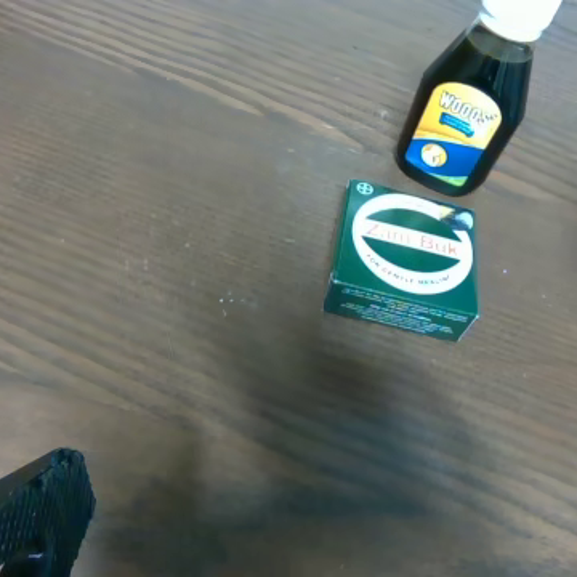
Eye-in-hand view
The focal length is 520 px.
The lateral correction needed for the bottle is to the right.
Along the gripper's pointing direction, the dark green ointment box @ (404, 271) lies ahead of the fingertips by 134 mm.
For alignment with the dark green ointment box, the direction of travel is right.
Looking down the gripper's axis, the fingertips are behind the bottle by 193 mm.
